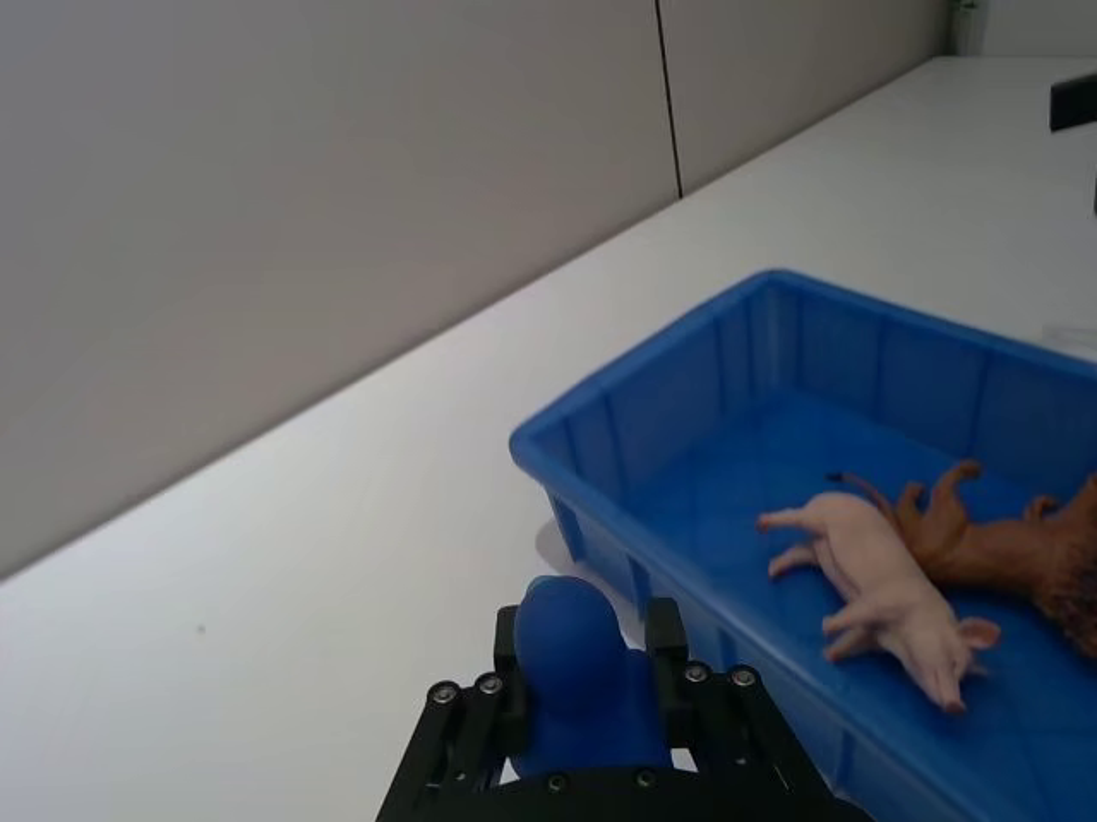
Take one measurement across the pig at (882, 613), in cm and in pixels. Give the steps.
Real size: about 8.6 cm
Edge pixels: (778, 512), (959, 687)
Size in the image = sqrt((959 - 778)^2 + (687 - 512)^2) = 252 px
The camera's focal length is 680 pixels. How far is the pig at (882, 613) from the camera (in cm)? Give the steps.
Distance = focal length * real size / size in the image = 680 * 8.6 / 252 = 23.2 cm
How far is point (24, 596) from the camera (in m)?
0.383
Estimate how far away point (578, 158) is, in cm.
55.0
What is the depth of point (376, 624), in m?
0.318
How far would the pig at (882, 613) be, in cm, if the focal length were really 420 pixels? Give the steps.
Distance = focal length * real size / size in the image = 420 * 8.6 / 252 = 14.3 cm
